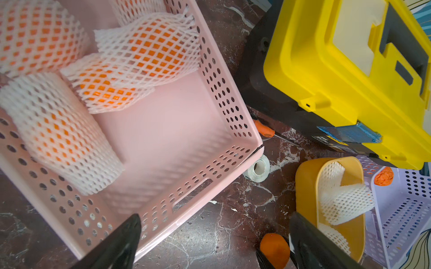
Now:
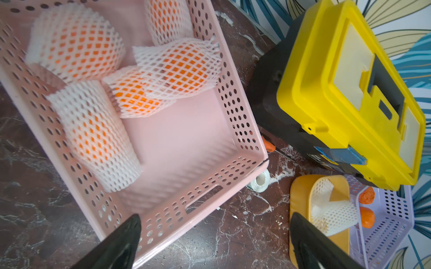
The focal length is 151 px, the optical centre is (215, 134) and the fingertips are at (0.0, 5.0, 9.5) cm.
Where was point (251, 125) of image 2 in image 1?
[241, 108]
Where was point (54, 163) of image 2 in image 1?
[5, 171]
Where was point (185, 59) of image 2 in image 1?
[152, 37]
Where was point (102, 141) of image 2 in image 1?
[65, 141]
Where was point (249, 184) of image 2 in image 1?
[246, 174]
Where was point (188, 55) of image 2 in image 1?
[155, 33]
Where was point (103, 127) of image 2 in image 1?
[64, 125]
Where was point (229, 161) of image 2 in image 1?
[223, 151]
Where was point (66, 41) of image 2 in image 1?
[2, 28]
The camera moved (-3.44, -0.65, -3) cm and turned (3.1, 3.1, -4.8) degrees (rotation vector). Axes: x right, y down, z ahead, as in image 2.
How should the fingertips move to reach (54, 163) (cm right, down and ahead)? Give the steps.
Same point in image 1: (5, 171)
Lens distortion: small
With the camera's turn undone = (5, 171) rotated by (-3.1, -3.1, 4.8) degrees = (-27, 163)
Shift in x = -27 - 54 = -81 px
Pixels from centre = -27 - 215 = -242 px
Depth = (focal length * move right - pixels from centre * move ahead) / shift = (151 * (-3.44) - (-242) * (-3)) / (-81) = (-519.44 - 726) / (-81) = -1245.44 / (-81) = 15.4 cm
Right of the camera = (x - centre x) * depth / focal length = (54 - 215) * 15.4 / 151 = -16.4 cm
Down from the camera = (y - centre y) * depth / focal length = (163 - 134) * 15.4 / 151 = 3.0 cm
Offset = (right, down, depth) - fingertips = (-16.4, 3.0, 15.4) - (0.0, 5.0, 9.5) = (-16.4, -2.0, 5.9) cm
Would closing now pinch that exact spot? no
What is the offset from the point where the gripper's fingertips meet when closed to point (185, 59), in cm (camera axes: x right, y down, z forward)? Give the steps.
Same point in image 1: (152, 37)
Lens distortion: small
With the camera's turn undone = (152, 37) rotated by (-3.1, -3.1, 4.8) degrees = (153, 41)
Shift in x = 153 - 185 = -32 px
Pixels from centre = 153 - 215 = -62 px
Depth = (focal length * move right - pixels from centre * move ahead) / shift = (151 * (-3.44) - (-62) * (-3)) / (-32) = (-519.44 - 186) / (-32) = -705.44 / (-32) = 22.0 cm
Right of the camera ~ -4.3 cm
Down from the camera ~ -10.2 cm
Offset = (right, down, depth) - fingertips = (-4.3, -10.2, 22.0) - (0.0, 5.0, 9.5) = (-4.3, -15.2, 12.5) cm
Would closing now pinch that exact spot? no
